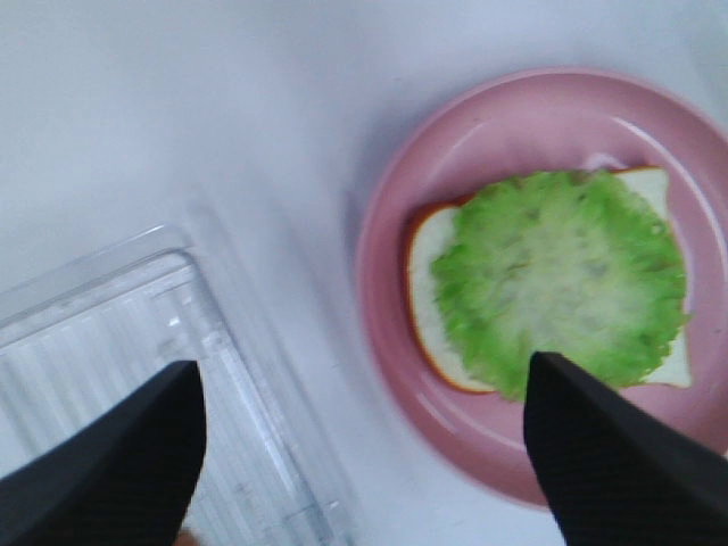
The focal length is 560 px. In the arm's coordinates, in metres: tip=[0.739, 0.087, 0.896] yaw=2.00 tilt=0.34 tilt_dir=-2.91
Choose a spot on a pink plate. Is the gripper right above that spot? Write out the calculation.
Pink plate: at (562, 118)
Spot straight below the gripper: (332, 301)
Error right in the image: about 0.112 m
Error up in the image: about 0.094 m
Image right, in the arm's axes = (cos(yaw), sin(yaw)) = (cos(2.00), sin(2.00)) = (-0.416, 0.909)
Image up, in the arm's axes = (-sin(yaw), cos(yaw)) = (-0.909, -0.416)
Move = error right * image right + error up * image up = 0.112 * (-0.416, 0.909) + 0.094 * (-0.909, -0.416) = (-0.132, 0.063) m
New position = tip + move = (0.739, 0.087) + (-0.132, 0.063) = (0.607, 0.150) m
Distance to move = sqrt((-0.132)^2 + 0.063^2) = 0.146 m
Lined up (within 0.02 m)? 0.146 >= 0.02, so no
